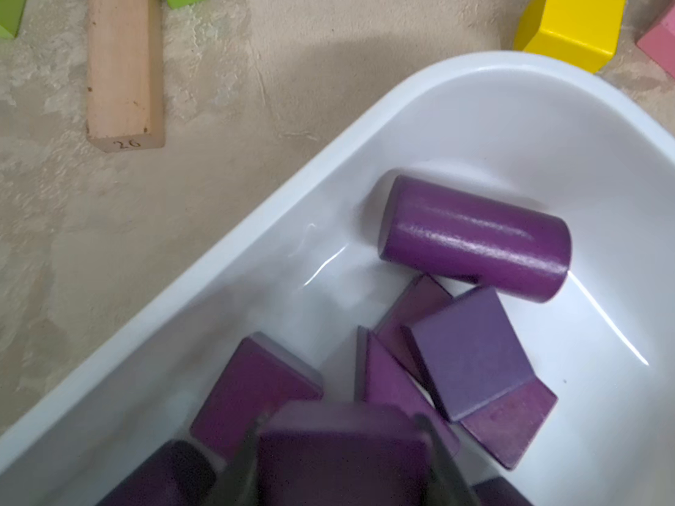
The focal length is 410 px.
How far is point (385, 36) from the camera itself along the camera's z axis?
17.3cm

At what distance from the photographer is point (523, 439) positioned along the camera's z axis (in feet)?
0.467

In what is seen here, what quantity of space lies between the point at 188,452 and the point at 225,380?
2.9 centimetres

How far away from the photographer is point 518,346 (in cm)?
13.2

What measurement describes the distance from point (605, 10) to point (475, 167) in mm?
77

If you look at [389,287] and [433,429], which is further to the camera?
[389,287]

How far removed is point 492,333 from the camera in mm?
132

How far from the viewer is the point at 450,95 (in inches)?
4.33

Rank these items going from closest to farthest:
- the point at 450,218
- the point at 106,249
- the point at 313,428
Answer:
the point at 313,428
the point at 450,218
the point at 106,249

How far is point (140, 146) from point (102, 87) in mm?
24

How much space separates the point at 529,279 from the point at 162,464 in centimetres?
12.5

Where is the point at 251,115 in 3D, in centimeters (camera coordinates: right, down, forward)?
(-3.6, -5.4, 16.7)

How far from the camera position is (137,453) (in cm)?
15.1

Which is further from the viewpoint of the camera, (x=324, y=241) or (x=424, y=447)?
(x=324, y=241)

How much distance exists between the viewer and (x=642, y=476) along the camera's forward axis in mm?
157

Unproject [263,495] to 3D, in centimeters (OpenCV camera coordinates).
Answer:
(-1.3, 3.9, 7.7)

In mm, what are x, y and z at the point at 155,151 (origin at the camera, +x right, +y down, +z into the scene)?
(-74, -39, 164)

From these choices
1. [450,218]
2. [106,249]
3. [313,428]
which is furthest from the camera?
[106,249]

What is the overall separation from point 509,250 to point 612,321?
0.197ft

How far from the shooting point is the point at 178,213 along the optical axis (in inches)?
6.35

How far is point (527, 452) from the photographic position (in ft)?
0.516

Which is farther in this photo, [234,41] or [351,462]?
[234,41]

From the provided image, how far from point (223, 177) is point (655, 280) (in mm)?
156
